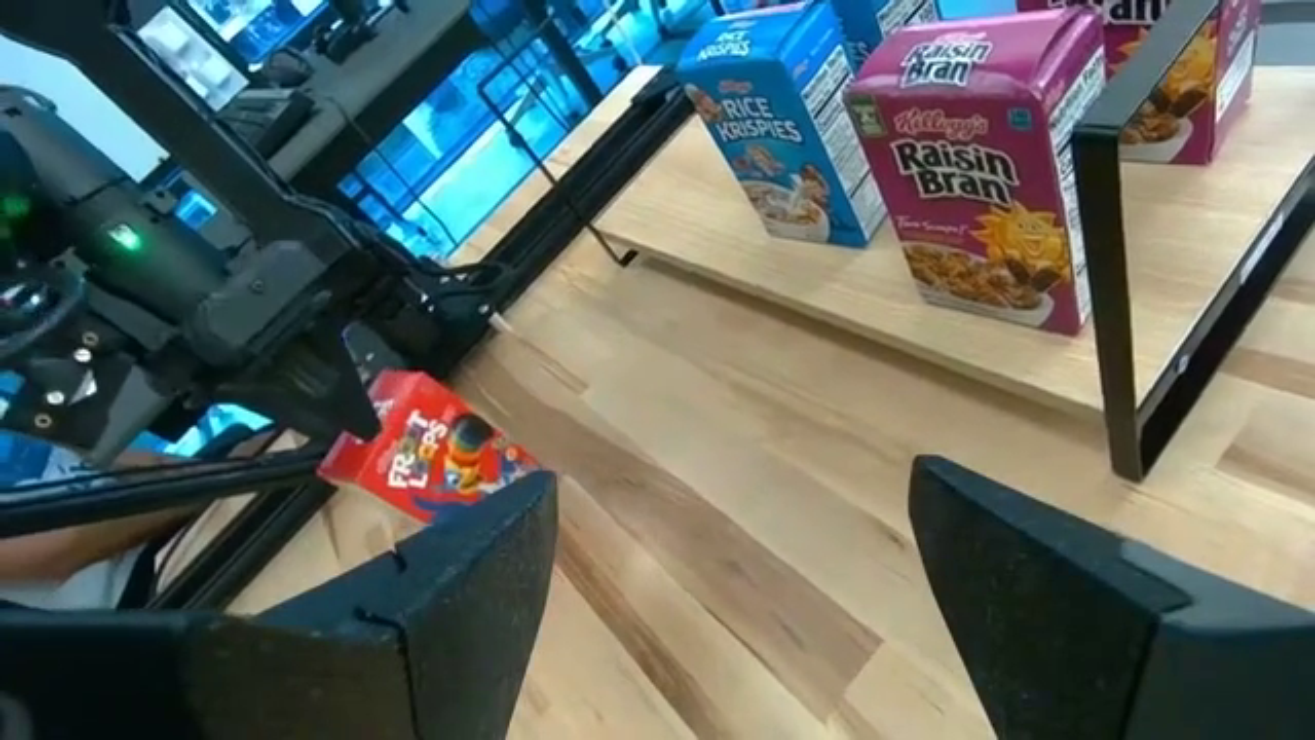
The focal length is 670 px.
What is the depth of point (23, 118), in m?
0.28
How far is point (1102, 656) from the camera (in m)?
0.06
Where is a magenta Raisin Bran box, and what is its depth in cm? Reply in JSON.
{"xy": [1176, 132], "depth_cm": 28.2}
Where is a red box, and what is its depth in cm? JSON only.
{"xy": [436, 461], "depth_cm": 39.8}
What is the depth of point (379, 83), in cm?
88.8
